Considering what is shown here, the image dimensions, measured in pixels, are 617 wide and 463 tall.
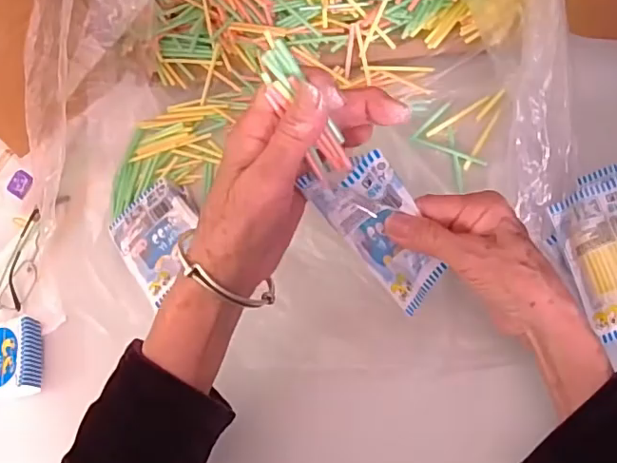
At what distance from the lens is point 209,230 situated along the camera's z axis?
1.001 feet

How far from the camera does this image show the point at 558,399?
32.3 cm

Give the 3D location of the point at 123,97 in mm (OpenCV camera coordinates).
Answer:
(-173, -132, 530)

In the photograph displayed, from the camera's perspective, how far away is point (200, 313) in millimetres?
321

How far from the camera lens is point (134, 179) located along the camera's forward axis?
0.523 m

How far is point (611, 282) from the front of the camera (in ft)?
1.169

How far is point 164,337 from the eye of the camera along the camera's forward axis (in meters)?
0.322

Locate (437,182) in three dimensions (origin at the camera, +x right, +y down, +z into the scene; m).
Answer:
(0.099, -0.039, 0.445)

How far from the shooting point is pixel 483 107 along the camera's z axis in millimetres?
457

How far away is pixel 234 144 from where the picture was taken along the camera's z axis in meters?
0.307

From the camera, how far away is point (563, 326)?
0.313 metres

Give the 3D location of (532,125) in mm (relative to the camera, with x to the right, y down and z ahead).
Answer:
(158, -79, 392)
